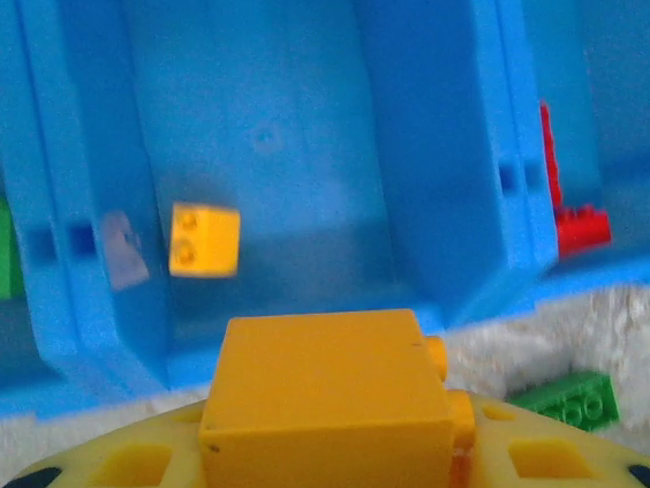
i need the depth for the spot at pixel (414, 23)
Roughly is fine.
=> 20 cm
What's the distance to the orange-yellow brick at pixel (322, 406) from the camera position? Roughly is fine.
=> 7 cm
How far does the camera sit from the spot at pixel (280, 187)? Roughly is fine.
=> 25 cm
